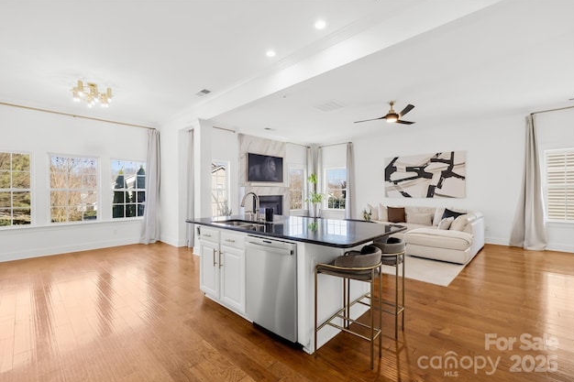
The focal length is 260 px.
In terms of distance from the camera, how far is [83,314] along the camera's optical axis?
2.73 metres

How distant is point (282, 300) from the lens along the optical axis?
218 centimetres

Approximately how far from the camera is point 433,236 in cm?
473

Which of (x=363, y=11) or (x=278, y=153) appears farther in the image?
(x=278, y=153)

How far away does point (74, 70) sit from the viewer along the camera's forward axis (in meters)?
3.73

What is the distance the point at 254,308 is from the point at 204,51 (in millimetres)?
3093

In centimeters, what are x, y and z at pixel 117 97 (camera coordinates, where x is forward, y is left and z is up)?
(481, 314, 174)

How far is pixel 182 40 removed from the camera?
121 inches

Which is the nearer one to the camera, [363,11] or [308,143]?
[363,11]

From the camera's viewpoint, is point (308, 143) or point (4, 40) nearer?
point (4, 40)

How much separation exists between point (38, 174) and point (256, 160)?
15.2 feet

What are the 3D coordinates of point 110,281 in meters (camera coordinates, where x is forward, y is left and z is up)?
(3.71, 2.54, -1.30)

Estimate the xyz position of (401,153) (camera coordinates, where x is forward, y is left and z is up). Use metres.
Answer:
(7.40, -3.25, 1.07)

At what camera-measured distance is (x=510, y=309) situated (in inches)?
110

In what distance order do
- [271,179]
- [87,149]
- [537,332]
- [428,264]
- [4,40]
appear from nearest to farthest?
1. [537,332]
2. [4,40]
3. [428,264]
4. [87,149]
5. [271,179]

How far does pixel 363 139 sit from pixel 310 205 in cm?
286

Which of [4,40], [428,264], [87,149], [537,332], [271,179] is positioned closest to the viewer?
[537,332]

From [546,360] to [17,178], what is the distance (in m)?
7.87

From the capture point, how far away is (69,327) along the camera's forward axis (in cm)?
248

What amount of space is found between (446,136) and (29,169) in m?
9.26

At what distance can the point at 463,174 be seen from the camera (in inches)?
252

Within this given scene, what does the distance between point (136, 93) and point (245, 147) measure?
2955mm

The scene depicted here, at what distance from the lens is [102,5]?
97.5 inches
